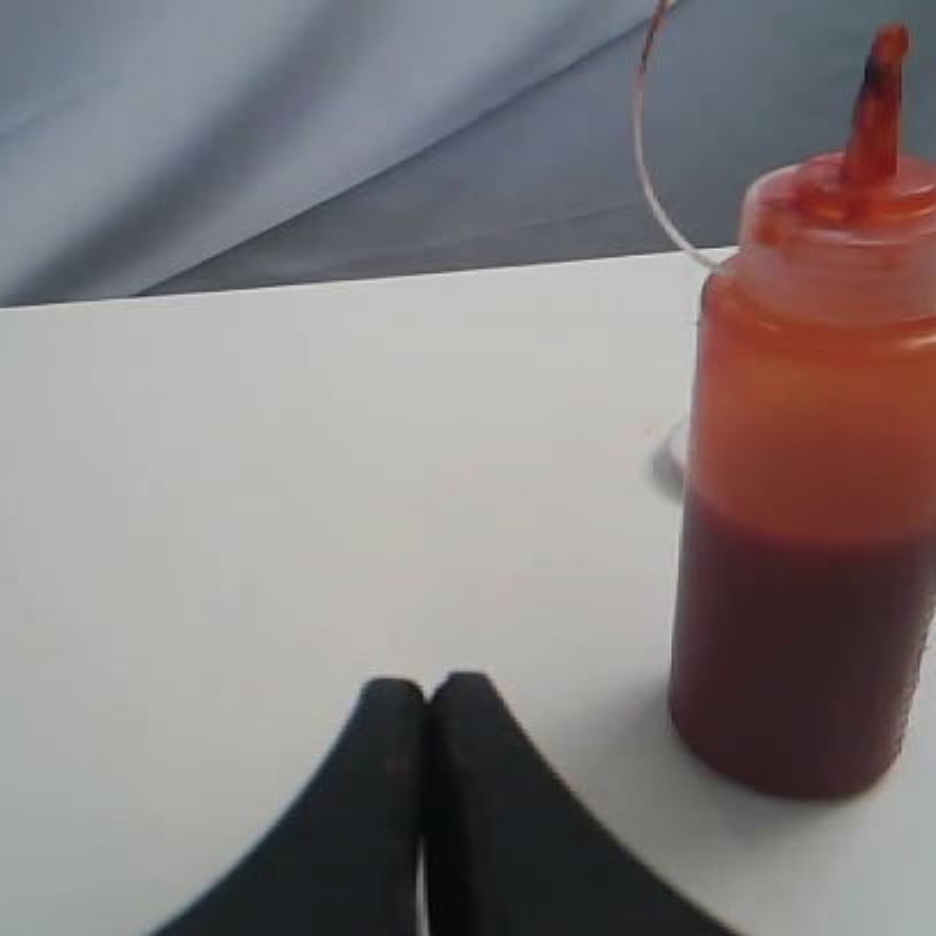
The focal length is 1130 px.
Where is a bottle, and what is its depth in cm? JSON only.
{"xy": [833, 438], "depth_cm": 27.8}
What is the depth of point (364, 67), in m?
1.13
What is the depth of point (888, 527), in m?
0.29
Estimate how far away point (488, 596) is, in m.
0.43
